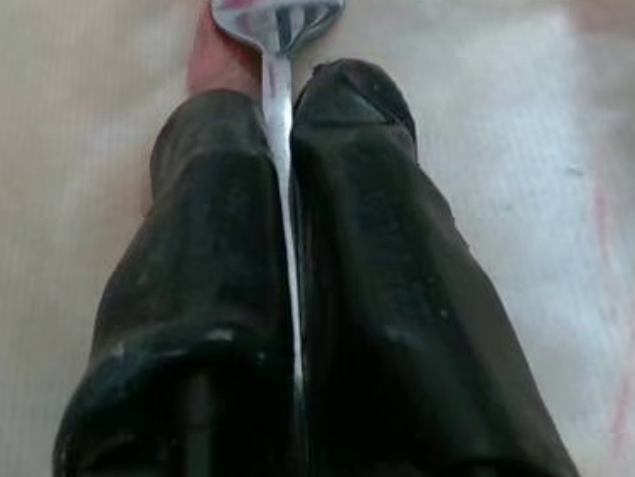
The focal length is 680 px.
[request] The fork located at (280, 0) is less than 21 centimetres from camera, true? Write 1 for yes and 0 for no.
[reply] 1
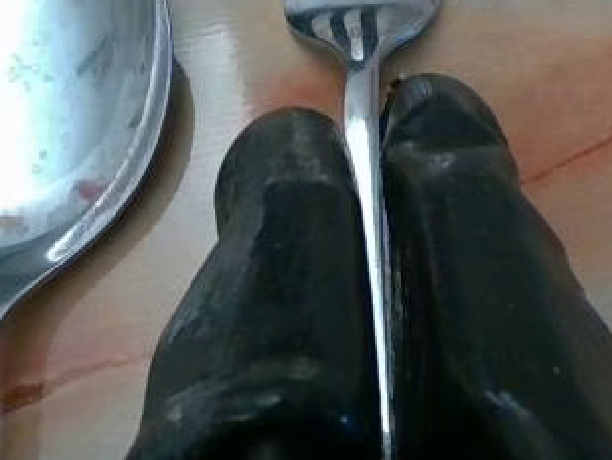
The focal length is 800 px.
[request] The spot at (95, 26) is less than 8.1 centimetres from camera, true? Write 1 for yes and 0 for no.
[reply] 0
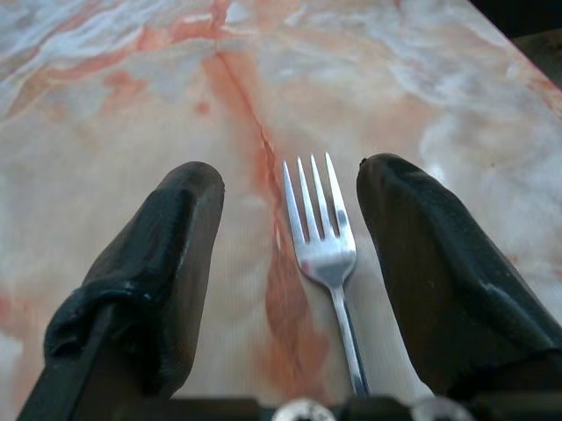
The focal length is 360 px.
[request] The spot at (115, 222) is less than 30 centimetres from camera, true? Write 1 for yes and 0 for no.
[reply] 1
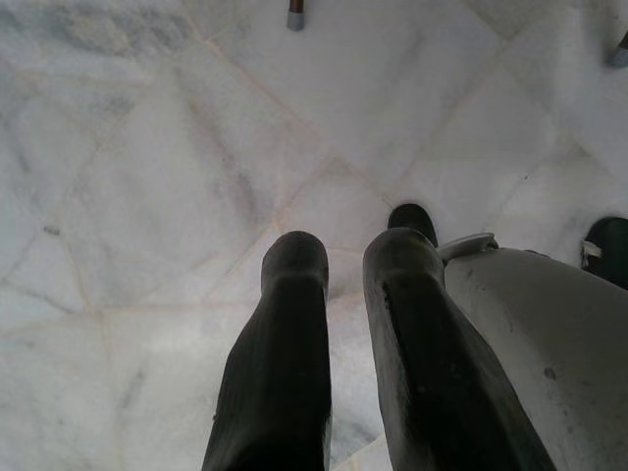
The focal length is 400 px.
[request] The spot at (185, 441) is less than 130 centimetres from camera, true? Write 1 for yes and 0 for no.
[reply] 1
